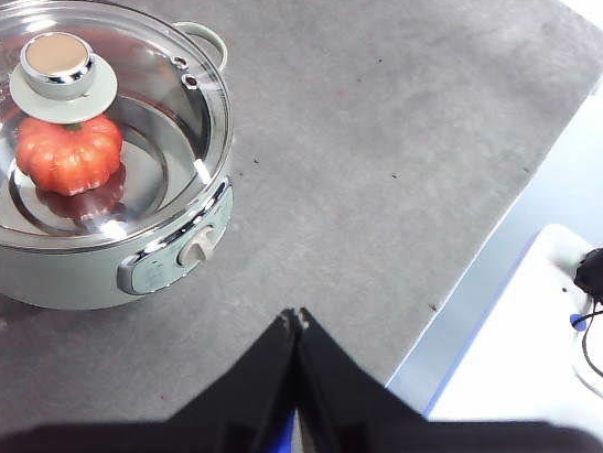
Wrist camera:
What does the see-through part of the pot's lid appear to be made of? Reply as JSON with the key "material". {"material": "glass"}
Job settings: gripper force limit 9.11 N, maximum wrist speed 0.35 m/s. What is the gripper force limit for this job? 9.11 N
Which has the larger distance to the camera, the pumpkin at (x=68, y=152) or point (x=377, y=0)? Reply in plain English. point (x=377, y=0)
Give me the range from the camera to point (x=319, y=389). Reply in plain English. It's about 8.9 centimeters away.
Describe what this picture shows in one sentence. A pale grey-green electric pot with a clear lid holds a small red-orange pumpkin on a grey surface, with dark gripper fingers at the bottom edge and a white object at the right.
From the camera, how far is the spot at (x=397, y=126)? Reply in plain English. The spot at (x=397, y=126) sits about 63.1 centimeters away.
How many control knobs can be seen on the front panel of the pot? One knob
